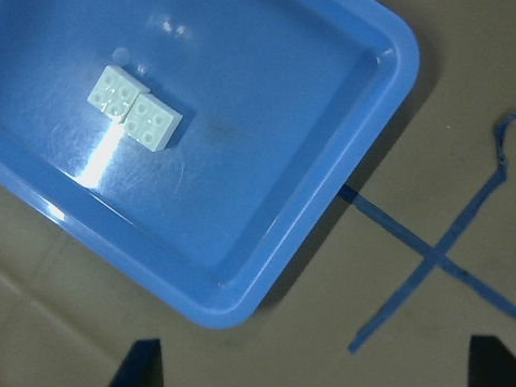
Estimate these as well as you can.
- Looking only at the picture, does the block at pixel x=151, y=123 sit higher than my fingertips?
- yes
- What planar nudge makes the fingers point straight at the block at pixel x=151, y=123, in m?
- left: 0.106 meters; up: 0.065 meters
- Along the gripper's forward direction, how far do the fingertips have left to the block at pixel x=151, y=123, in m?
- roughly 0.227 meters
